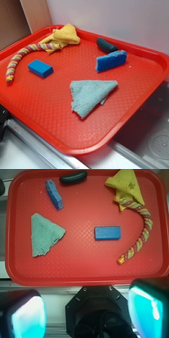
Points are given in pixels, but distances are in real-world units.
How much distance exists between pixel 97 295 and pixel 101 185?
0.924 ft

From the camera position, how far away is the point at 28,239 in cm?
29.7

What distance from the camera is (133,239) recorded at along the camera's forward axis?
0.289m

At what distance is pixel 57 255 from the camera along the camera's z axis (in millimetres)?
292

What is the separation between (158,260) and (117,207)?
0.171 metres

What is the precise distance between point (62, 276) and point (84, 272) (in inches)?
2.20

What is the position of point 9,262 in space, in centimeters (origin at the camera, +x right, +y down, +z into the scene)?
(-18.4, 2.3, 27.9)

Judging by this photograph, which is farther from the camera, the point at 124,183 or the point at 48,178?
the point at 48,178

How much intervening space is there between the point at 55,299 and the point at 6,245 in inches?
7.15

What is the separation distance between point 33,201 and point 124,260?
278 millimetres

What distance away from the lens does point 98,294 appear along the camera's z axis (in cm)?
26.5

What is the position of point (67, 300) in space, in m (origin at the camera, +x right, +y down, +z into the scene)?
(-0.043, 0.115, 0.285)

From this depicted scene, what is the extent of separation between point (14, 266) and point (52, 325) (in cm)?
17.6

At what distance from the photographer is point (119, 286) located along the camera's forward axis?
28.4 cm

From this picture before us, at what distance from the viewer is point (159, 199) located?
294 millimetres

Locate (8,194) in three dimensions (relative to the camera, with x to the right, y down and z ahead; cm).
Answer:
(-20.2, -15.7, 29.5)

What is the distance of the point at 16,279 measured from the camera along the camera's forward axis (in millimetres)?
276

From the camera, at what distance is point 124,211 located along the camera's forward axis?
296mm

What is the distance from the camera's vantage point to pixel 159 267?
284mm
